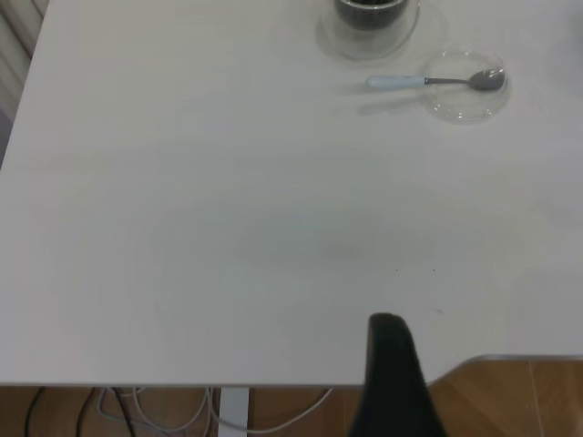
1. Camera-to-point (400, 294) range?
Approximately 47.9 centimeters
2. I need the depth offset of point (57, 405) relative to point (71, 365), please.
Approximately 75.9 centimeters
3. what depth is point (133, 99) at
Approximately 58.4 centimeters
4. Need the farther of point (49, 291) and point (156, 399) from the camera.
Point (156, 399)
